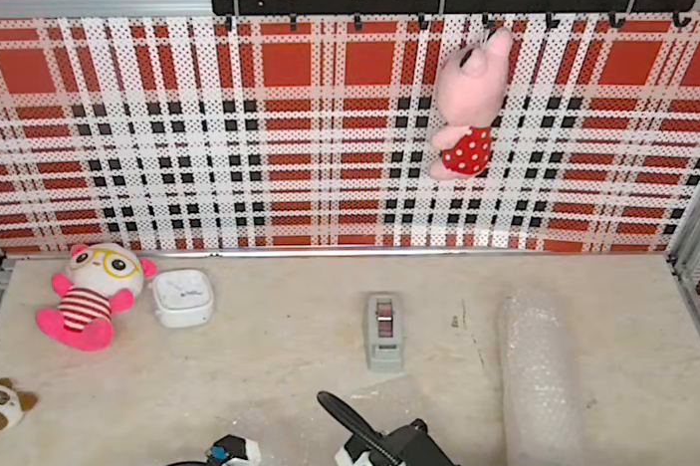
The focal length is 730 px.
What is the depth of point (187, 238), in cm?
127.9
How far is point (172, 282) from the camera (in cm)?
115.7
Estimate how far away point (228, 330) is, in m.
1.149
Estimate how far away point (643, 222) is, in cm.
122.4
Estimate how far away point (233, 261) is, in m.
1.290
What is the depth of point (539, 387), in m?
0.964
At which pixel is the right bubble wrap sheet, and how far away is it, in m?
(542, 414), 0.936 m
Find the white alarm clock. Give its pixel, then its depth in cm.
(184, 295), 114.1 cm
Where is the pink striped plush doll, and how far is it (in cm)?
(101, 281), 111.8 cm
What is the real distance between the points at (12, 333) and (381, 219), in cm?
63.6
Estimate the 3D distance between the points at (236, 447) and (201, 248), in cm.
55.2
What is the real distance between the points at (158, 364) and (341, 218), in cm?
40.7
